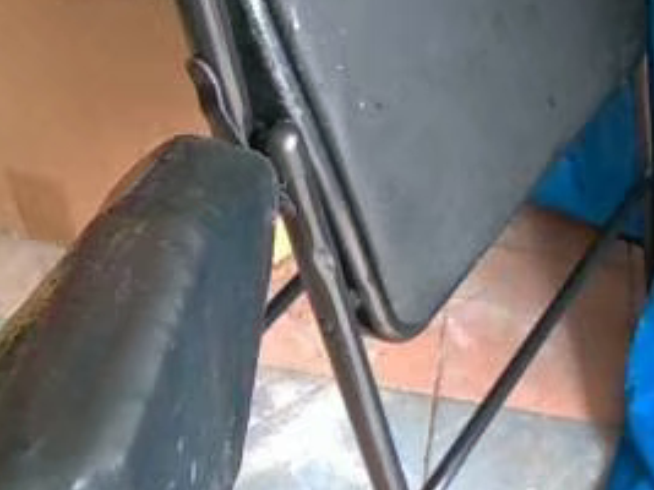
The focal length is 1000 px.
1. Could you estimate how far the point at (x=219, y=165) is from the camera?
I'd say 9.4 cm.
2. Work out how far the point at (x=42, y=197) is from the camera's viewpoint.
It's 90.8 cm away.
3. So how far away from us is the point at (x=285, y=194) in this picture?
I'd estimate 48.7 cm.
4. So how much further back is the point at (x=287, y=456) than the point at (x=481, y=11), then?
Just about 29.2 cm.
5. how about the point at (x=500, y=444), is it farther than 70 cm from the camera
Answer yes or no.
yes
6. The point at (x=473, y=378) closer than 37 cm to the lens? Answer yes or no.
no
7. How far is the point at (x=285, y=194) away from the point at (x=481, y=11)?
~18.3 cm
